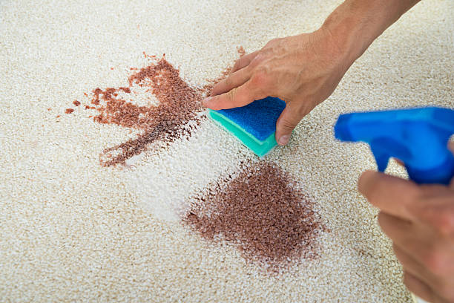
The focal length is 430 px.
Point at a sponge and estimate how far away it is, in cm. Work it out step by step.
Location: (252, 123)
Opposite edges: (209, 116), (275, 125)
Apparent size = √((275 - 209)² + (125 - 116)²) = 67 px
Physical size ≈ 7.8 cm
Depth = focal length · physical size / apparent size = 430 · 7.8 / 67 = 50.1 cm
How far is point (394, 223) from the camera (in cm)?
35.0
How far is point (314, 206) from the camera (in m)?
0.48
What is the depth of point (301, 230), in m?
0.46
